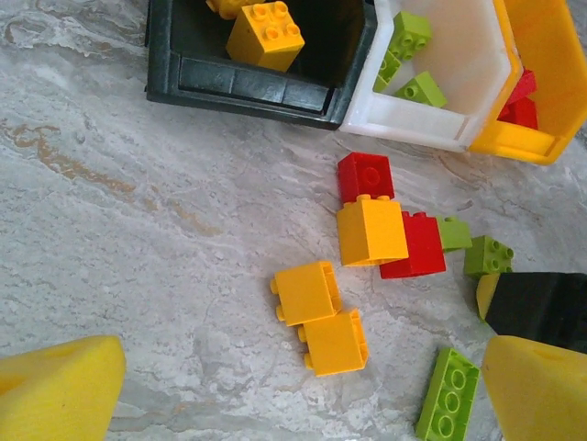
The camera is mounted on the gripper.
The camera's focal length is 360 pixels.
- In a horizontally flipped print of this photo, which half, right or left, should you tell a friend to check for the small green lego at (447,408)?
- left
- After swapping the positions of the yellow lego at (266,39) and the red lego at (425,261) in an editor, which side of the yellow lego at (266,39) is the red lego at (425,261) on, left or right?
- left
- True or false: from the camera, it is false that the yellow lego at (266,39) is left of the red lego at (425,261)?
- false
